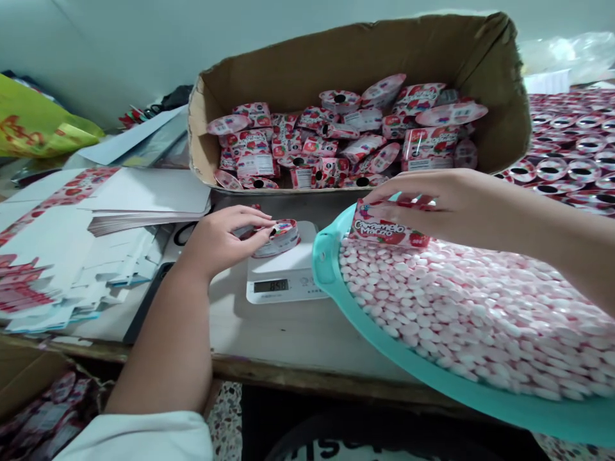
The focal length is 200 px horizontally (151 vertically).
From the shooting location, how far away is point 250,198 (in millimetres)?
494

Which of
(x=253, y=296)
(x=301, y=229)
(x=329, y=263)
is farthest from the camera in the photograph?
(x=301, y=229)

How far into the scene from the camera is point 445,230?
6.61 inches

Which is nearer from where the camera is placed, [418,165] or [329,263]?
[329,263]

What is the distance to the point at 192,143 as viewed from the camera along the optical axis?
365mm

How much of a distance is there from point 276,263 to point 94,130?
116.4 cm

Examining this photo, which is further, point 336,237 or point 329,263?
point 336,237

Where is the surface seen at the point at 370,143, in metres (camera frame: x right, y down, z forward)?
(0.114, -0.211, 0.379)

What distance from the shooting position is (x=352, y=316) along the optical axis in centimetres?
19.5

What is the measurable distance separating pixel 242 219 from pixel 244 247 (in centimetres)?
4.5

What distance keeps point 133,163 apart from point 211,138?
0.212m

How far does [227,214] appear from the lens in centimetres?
23.6

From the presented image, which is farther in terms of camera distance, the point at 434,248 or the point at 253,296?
the point at 253,296

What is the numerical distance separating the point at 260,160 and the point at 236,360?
18.14 inches

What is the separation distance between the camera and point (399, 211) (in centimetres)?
19.1

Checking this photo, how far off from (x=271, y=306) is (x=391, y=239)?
21.9 cm

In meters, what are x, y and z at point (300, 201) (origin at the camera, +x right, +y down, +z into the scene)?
(-0.019, -0.090, 0.473)

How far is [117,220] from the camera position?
340mm

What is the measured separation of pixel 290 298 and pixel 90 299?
30.3 centimetres

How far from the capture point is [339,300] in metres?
0.204

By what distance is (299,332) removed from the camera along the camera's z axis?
27.9 cm

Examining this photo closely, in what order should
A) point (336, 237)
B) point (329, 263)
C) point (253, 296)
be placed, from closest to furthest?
point (329, 263) → point (336, 237) → point (253, 296)

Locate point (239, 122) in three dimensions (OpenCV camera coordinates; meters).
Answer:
(-0.135, -0.281, 0.382)
